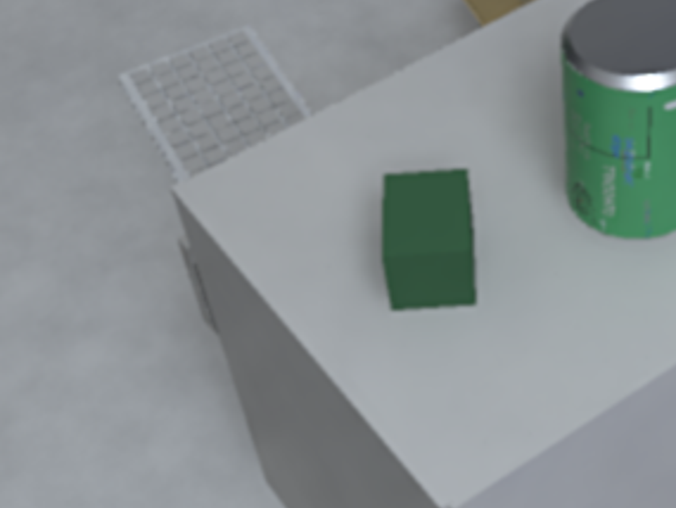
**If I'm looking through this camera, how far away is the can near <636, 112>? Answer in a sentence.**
From the viewpoint of this photo, the can near <636, 112> is 66.1 centimetres away.

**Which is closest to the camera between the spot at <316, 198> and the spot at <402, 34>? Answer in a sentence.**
In the depth comparison of the spot at <316, 198> and the spot at <402, 34>, the closer one is the spot at <316, 198>.

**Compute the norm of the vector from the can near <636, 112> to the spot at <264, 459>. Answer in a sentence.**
Measured point to point, the can near <636, 112> and the spot at <264, 459> are 41.9 centimetres apart.

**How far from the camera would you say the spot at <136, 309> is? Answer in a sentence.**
Seen from the camera, the spot at <136, 309> lies at a depth of 114.3 centimetres.

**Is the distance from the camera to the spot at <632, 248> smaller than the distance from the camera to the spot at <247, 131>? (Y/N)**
Y

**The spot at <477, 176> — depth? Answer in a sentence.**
The distance between the lens and the spot at <477, 176> is 77.7 centimetres.

